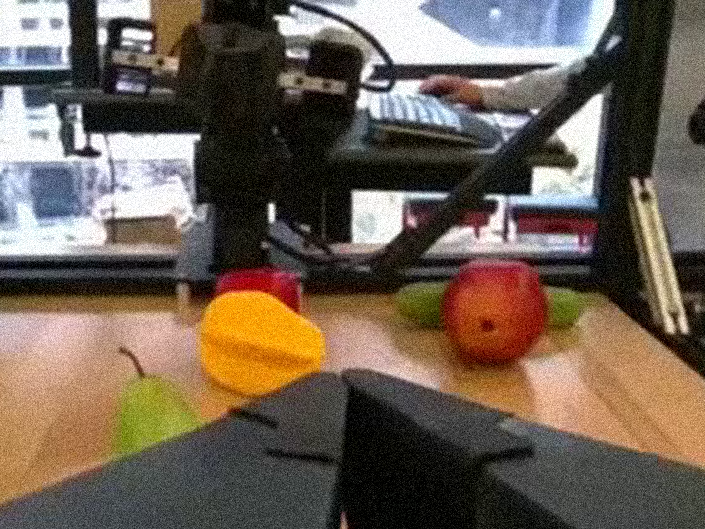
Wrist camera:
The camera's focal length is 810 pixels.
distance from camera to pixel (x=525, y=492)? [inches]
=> 2.7 inches
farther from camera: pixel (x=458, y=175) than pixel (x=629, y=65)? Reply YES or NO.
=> YES
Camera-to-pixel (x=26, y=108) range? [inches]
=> 120.0 inches
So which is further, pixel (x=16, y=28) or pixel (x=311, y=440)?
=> pixel (x=16, y=28)
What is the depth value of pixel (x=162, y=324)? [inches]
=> 29.0 inches
